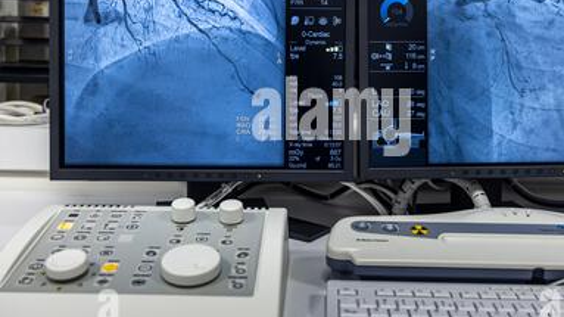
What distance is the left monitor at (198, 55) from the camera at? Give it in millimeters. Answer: That's 1138 millimeters.
